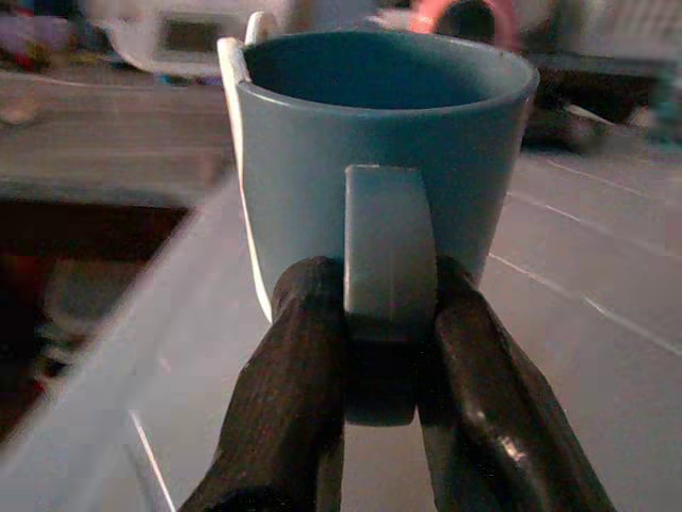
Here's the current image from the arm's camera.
Which is the far one, point [442, 121] or point [578, 299]? Format: JSON Answer: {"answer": "point [578, 299]"}
For this image, determine the depth of point [126, 321]. Report lengths in inches. A rough figure will do. Format: JSON Answer: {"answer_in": 8}
How far away does point [426, 137] sit from the point where this was shot (inches)? A rough figure will do. Format: JSON Answer: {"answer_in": 3}
Depth reading at point [396, 408] (inches)? A rough figure will do. Format: JSON Answer: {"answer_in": 3}
